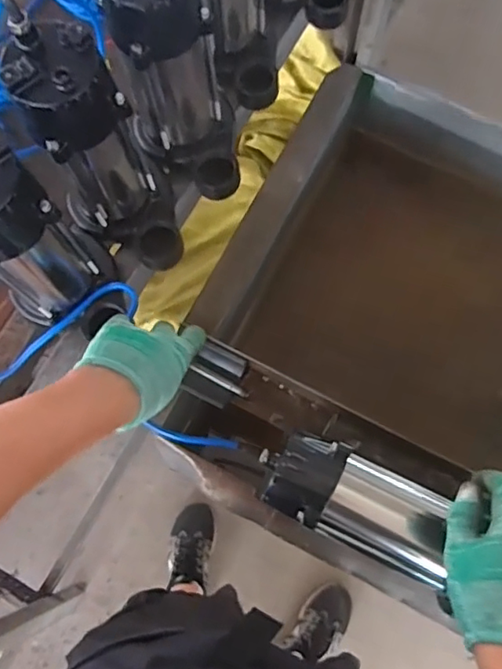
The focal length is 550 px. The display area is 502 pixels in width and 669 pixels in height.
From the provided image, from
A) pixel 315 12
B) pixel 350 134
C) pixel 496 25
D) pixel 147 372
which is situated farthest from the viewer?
pixel 496 25

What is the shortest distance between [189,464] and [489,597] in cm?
33.4

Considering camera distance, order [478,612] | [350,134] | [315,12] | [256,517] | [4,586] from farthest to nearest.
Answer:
[4,586], [350,134], [315,12], [256,517], [478,612]

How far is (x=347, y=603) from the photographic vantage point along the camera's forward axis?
1.261 m

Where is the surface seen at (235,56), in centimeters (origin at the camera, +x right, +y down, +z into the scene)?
(-1.9, -34.1, 71.8)

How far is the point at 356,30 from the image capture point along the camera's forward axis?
1.351m

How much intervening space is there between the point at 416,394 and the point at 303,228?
30.6cm

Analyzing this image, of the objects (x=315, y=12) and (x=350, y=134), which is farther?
(x=350, y=134)

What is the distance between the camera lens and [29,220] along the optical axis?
486 millimetres

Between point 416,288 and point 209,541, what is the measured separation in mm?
801

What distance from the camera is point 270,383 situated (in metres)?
0.642

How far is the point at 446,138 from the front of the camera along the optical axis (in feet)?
2.635

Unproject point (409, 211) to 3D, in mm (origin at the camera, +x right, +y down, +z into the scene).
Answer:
(235, -179, 843)

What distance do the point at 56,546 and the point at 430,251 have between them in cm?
112.2

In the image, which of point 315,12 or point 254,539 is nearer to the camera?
point 315,12

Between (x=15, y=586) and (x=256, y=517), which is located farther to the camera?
(x=15, y=586)

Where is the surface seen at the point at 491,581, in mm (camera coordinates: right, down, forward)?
(176, 181, 392)

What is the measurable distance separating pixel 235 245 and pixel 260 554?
0.901m

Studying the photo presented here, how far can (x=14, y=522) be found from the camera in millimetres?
1325

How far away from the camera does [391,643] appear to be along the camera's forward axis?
1.200 metres

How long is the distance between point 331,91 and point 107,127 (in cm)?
33.6

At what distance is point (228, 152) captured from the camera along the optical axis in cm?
68.0

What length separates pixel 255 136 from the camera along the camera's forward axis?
1.467 metres
